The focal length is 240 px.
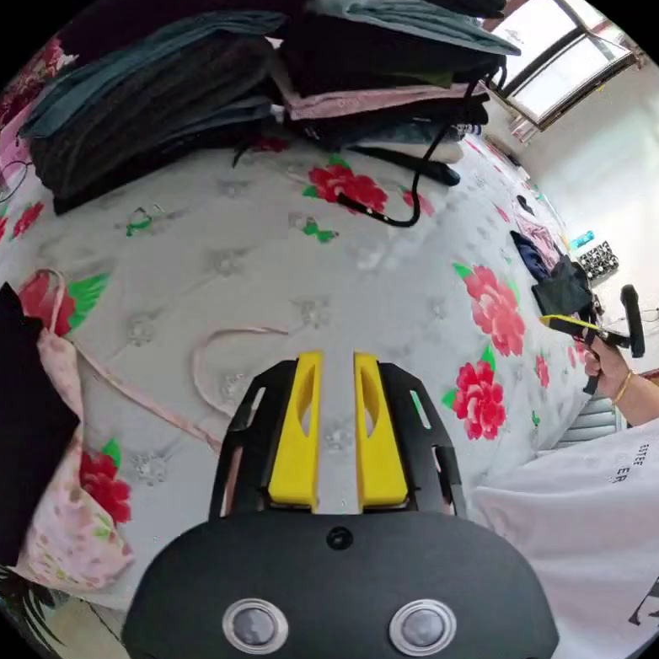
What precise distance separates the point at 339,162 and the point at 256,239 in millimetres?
303

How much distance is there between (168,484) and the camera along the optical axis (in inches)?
7.03

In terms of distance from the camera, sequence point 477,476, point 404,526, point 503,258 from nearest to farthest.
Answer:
point 404,526 → point 477,476 → point 503,258

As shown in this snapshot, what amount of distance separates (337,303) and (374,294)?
64 mm

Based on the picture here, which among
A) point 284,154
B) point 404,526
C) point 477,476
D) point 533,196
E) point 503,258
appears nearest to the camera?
point 404,526

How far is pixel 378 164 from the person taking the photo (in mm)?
506

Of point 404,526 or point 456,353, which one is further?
point 456,353

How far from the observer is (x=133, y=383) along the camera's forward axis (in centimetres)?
20.4

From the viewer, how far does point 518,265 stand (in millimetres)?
590

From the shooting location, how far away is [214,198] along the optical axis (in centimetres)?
32.1

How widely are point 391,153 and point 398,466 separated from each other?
2.221 ft

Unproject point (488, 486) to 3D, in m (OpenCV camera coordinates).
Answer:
(0.269, 0.261, 0.287)

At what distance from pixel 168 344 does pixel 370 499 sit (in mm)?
263

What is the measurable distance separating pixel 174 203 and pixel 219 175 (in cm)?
9.7

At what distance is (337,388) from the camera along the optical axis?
276mm

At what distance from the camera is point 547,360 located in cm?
47.8

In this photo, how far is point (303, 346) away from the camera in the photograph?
282mm

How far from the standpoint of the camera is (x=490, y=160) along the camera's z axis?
110.8 centimetres

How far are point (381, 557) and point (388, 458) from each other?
0.106 ft

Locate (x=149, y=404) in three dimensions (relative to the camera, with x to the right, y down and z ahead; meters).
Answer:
(-0.193, 0.073, 0.203)

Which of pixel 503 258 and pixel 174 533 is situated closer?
pixel 174 533

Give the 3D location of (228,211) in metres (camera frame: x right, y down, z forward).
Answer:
(-0.151, -0.178, 0.320)
